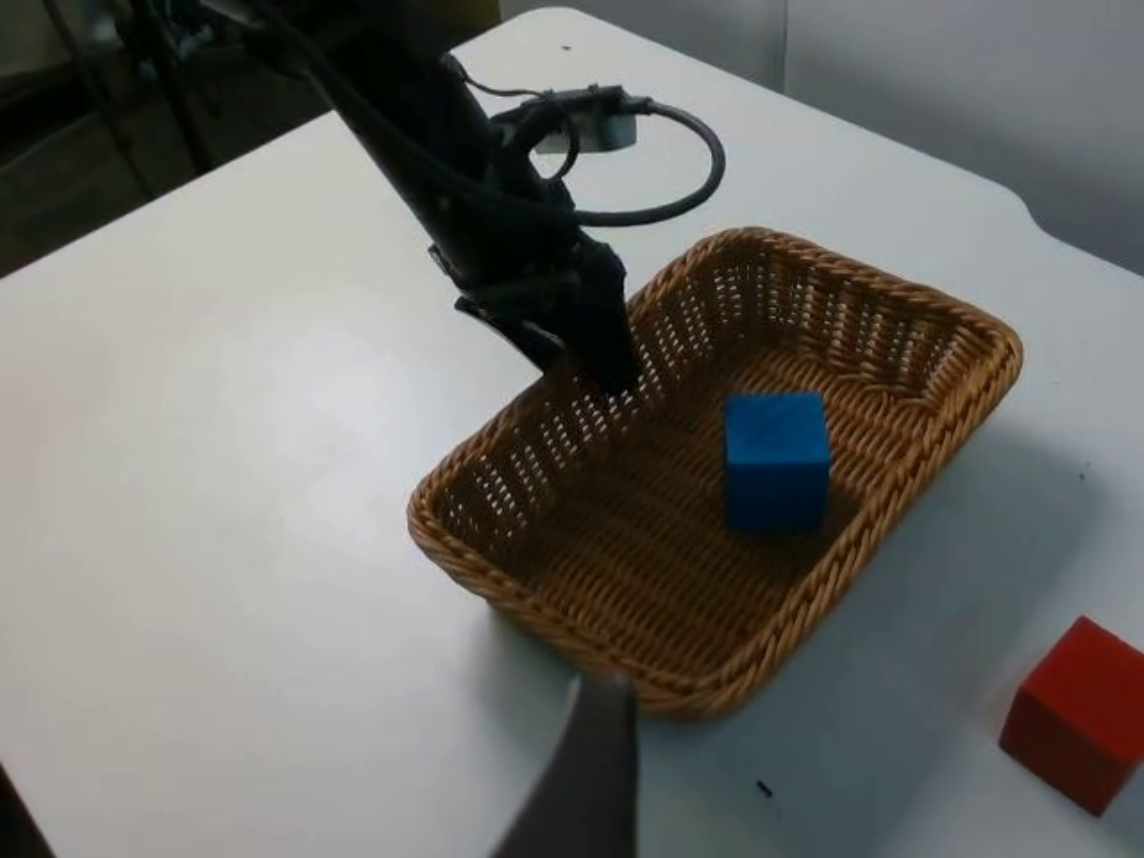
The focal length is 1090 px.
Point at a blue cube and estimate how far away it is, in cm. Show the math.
Location: (776, 433)
Edge pixels: (776, 396), (779, 530)
Size in pixels = √((779 − 776)² + (530 − 396)²) = 134 px
True size ≈ 6.9 cm
Distance from the camera = focal length × true size / size in pixels = 1090 × 6.9 / 134 = 56.1 cm
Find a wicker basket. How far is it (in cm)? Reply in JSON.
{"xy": [574, 513], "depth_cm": 58.6}
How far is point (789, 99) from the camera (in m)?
0.94
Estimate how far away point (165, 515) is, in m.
0.62
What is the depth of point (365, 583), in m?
0.58
